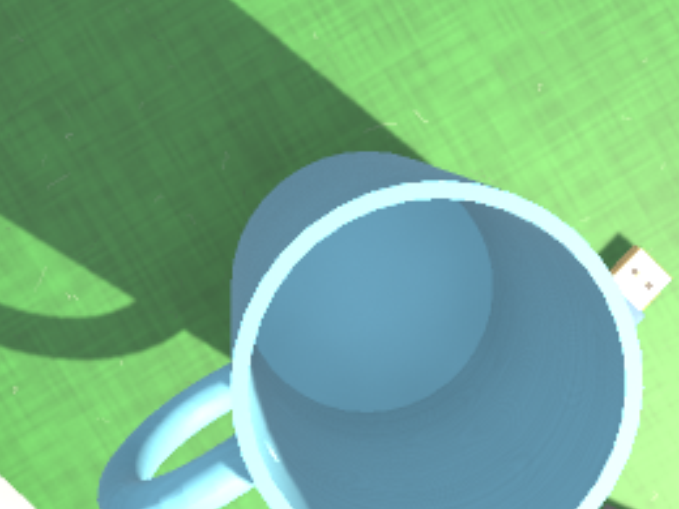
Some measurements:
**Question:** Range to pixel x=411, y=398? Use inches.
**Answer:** Approximately 11.3 in.

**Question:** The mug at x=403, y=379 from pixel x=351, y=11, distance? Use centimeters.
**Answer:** My estimate is 9.7 cm.

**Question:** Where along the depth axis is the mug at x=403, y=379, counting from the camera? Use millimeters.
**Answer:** Depth: 286 mm.

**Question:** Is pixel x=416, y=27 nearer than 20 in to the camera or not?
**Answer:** yes

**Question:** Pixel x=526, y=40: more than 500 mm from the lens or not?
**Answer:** no

